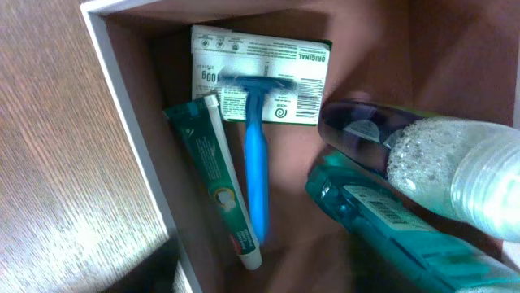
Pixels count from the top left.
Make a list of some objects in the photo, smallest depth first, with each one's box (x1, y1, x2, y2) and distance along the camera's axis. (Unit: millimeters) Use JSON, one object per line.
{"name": "teal bottle", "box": [306, 151, 520, 292], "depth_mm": 105}
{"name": "clear plastic bottle", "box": [319, 101, 520, 242], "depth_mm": 106}
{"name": "white soap package", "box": [191, 25, 331, 125], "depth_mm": 158}
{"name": "green toothpaste tube", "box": [164, 95, 262, 270], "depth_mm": 161}
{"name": "open cardboard box", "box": [81, 0, 520, 291], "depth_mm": 173}

